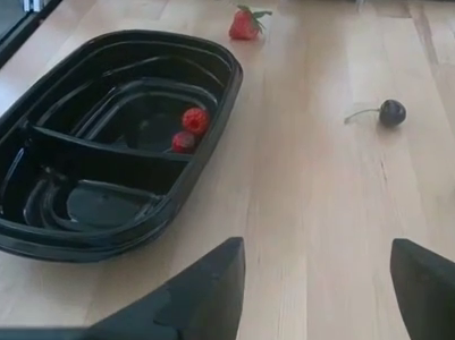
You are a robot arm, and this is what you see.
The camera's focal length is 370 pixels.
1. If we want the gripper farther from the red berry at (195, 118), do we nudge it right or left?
right
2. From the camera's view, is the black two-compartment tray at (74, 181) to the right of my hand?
No
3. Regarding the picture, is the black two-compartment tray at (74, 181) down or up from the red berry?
down
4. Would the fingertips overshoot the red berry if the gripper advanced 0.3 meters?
Yes
